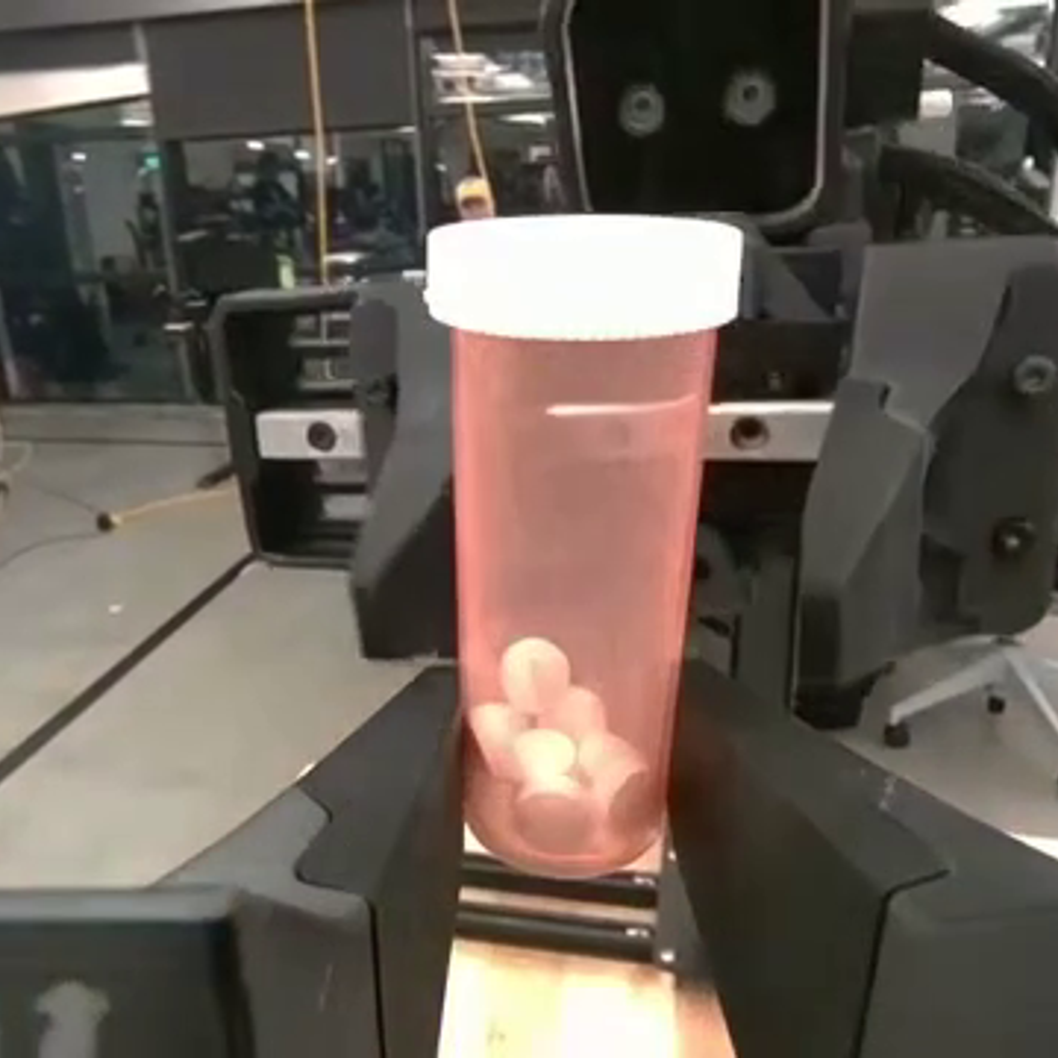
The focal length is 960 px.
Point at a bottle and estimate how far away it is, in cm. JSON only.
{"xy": [571, 559], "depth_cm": 8.6}
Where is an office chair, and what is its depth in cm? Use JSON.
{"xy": [1035, 692], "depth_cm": 255.2}
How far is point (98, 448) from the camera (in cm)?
550.1
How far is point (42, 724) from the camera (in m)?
2.80
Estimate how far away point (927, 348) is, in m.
0.13
